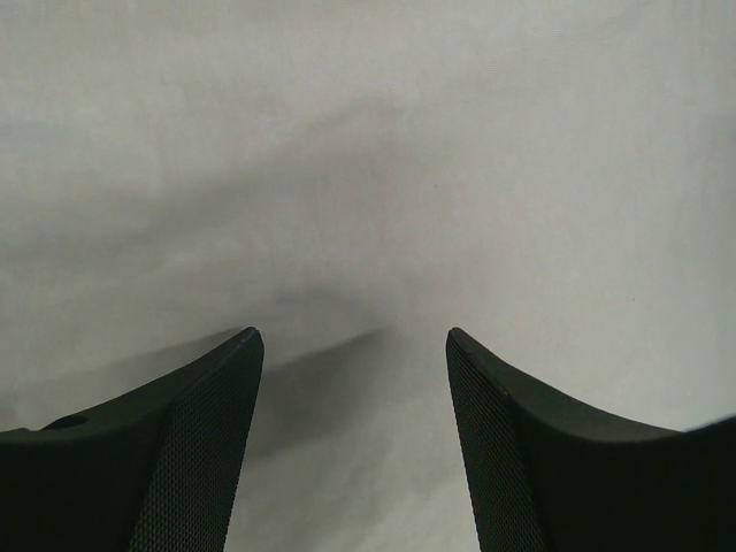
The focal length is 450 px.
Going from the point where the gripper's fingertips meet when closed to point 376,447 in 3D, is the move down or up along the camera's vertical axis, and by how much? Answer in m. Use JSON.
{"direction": "down", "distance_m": 0.045}

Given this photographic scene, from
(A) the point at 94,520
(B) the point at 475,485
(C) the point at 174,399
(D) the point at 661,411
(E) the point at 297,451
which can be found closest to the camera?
(A) the point at 94,520

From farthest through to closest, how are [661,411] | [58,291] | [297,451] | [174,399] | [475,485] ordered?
[661,411] → [297,451] → [58,291] → [475,485] → [174,399]

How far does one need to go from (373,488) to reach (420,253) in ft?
0.304

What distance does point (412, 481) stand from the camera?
179 millimetres

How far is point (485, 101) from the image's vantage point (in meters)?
0.180

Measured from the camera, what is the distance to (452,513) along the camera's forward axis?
0.612ft

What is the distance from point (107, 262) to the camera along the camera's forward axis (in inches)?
5.47

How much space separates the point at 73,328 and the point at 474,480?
125 mm

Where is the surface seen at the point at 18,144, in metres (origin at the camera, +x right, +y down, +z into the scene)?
(-0.102, -0.040, 0.129)

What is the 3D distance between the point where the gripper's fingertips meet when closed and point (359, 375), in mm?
26

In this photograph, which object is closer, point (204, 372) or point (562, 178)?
point (204, 372)

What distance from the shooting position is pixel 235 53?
148mm

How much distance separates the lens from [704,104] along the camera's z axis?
8.73 inches

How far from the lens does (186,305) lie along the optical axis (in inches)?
5.80

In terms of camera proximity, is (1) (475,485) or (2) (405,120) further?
(2) (405,120)

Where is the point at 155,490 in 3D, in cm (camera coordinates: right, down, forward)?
(-3.7, 3.6, 7.7)

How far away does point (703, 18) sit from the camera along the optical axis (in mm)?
218

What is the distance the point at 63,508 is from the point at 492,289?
159 mm

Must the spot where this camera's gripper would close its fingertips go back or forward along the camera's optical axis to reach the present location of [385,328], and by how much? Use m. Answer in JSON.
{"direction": "forward", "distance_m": 0.022}

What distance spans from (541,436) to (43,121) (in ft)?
0.508

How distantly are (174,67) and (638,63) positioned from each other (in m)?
0.200

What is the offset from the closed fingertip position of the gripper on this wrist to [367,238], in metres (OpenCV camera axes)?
(0.005, -0.035, 0.018)

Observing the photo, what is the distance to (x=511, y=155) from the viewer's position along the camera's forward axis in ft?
0.609

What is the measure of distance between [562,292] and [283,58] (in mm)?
148

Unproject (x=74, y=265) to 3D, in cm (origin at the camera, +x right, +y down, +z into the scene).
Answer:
(-9.0, -0.5, 13.6)

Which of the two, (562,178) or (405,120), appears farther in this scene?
(562,178)
